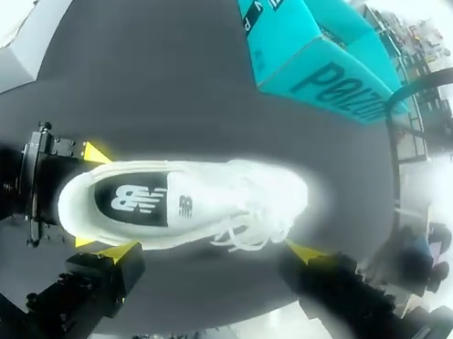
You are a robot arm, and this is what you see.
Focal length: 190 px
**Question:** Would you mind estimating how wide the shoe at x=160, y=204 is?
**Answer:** approx. 3.0 in

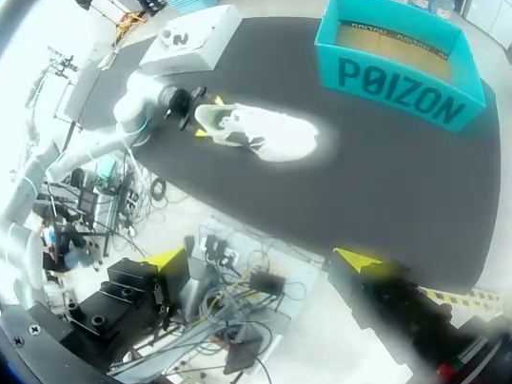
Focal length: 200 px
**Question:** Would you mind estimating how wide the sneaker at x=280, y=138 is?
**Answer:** approx. 3.8 in

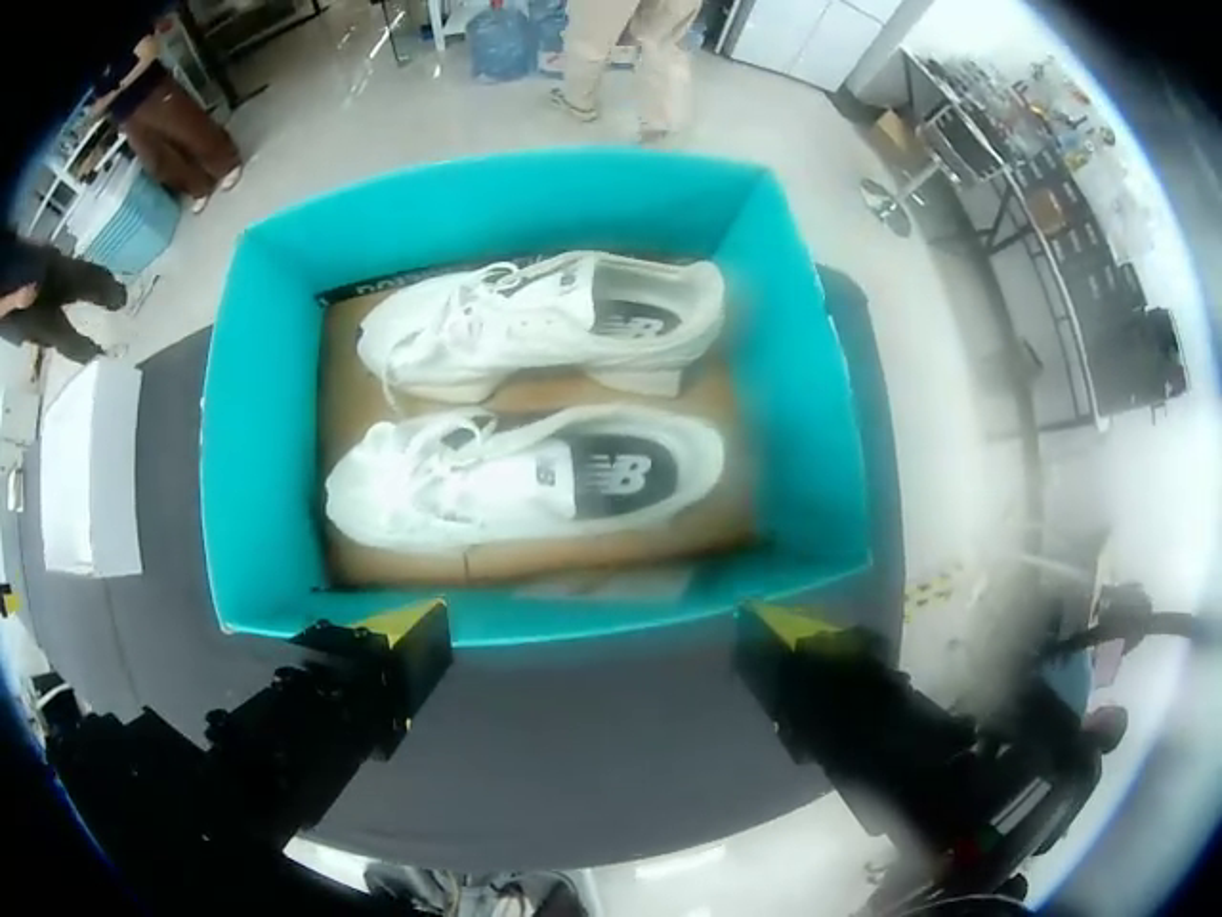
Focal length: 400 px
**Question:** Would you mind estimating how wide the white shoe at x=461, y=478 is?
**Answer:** approx. 2.7 in

